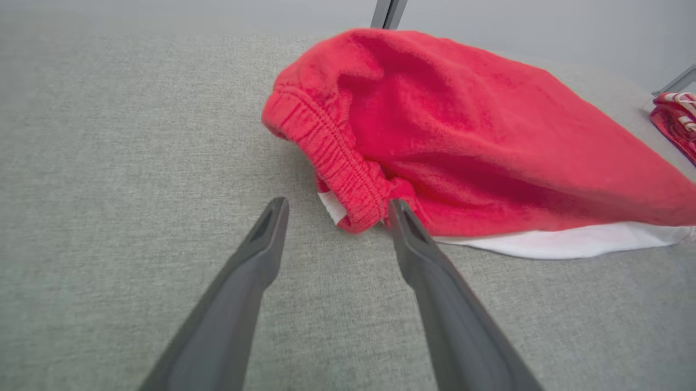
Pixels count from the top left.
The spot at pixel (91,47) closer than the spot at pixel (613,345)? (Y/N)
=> N
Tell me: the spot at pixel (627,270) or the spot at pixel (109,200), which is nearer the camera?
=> the spot at pixel (109,200)
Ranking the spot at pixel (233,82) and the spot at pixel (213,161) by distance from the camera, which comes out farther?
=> the spot at pixel (233,82)
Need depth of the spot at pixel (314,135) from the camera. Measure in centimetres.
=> about 11.3 centimeters
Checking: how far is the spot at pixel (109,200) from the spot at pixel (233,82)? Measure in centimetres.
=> about 11.6 centimeters
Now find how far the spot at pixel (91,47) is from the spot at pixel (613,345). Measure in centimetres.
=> about 42.0 centimeters
